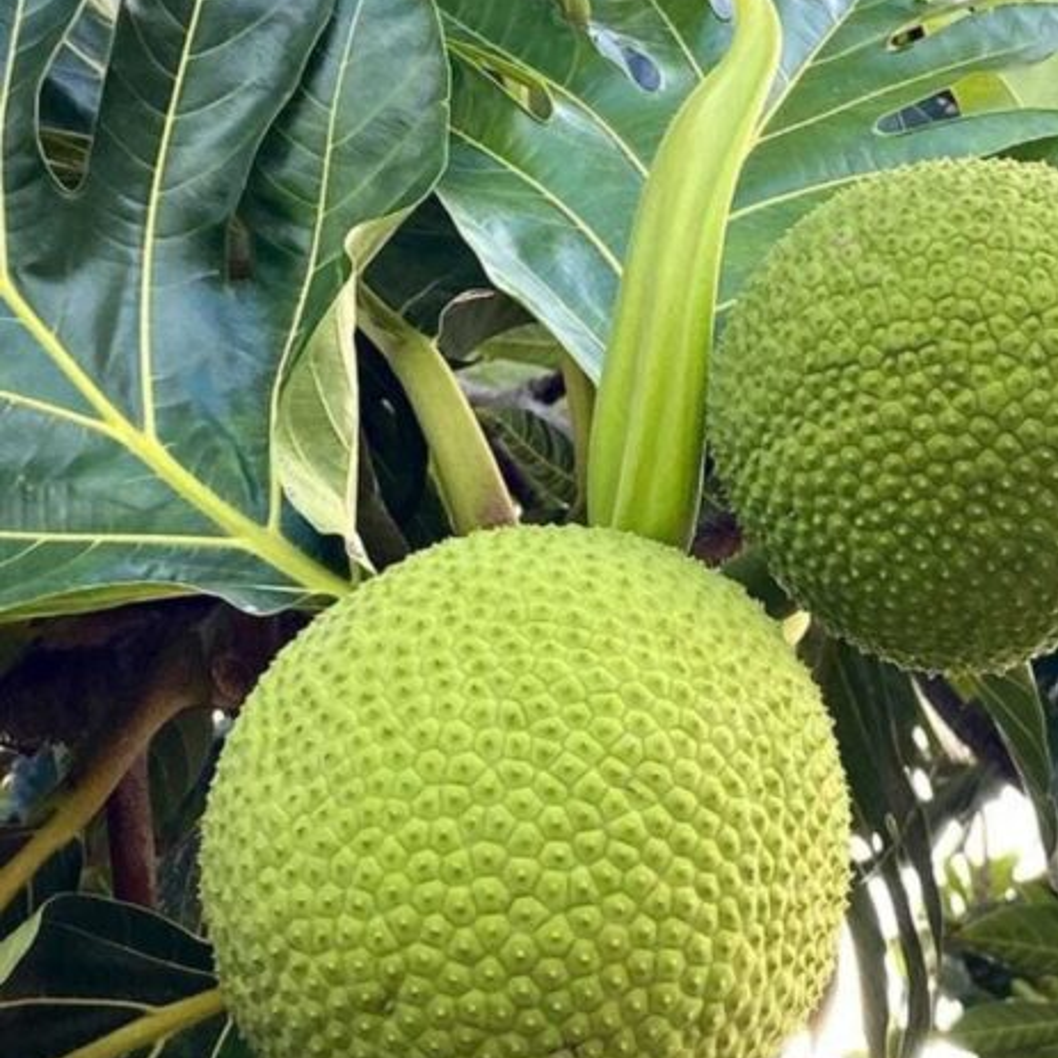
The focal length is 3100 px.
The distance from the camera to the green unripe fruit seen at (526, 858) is 28 in.
